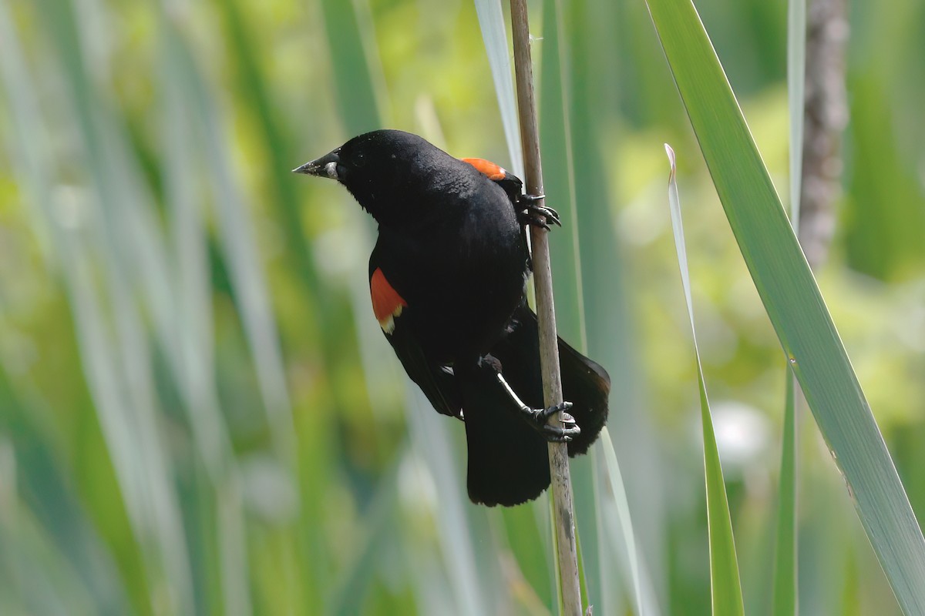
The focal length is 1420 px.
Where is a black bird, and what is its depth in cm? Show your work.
Pixel: (466, 305)
Edges: (385, 130), (546, 485)
Apparent span = sqrt((546 - 385)^2 + (485 - 130)^2) = 390 px
Physical span: about 17.0 cm
Distance = focal length * physical span / apparent span = 1420 * 17.0 / 390 = 61.9 cm
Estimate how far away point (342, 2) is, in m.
0.759
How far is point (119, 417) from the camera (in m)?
0.832
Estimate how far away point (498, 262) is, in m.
0.600
